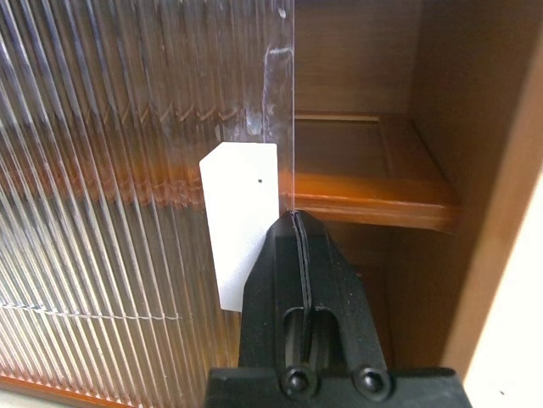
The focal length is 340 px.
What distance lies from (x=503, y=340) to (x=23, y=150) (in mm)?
196

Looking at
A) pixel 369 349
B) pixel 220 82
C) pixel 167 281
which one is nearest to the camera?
pixel 369 349

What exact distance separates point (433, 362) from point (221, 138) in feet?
0.406

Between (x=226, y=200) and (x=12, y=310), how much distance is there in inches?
5.90

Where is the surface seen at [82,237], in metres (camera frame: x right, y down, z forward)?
(-0.079, 0.015, 0.143)

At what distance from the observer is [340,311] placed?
68 mm

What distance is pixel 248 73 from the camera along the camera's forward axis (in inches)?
3.71

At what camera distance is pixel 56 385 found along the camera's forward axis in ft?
0.639

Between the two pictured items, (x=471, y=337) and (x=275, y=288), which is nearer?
(x=275, y=288)

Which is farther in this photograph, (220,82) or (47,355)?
(47,355)

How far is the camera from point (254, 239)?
103 millimetres

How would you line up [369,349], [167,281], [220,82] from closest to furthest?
[369,349] < [220,82] < [167,281]

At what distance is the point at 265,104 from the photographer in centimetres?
9.6

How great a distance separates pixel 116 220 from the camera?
0.438 ft

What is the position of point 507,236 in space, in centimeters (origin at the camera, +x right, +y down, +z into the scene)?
(7.7, 1.1, 10.5)

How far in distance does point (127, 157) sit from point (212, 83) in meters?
0.045

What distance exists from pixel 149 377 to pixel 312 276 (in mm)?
148

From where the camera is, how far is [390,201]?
131 millimetres

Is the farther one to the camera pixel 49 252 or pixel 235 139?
pixel 49 252

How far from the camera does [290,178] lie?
0.103m

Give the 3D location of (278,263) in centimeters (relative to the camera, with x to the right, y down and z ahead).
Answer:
(0.3, 1.4, 8.0)

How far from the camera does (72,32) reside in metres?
0.103

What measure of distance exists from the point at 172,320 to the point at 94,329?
0.047 meters
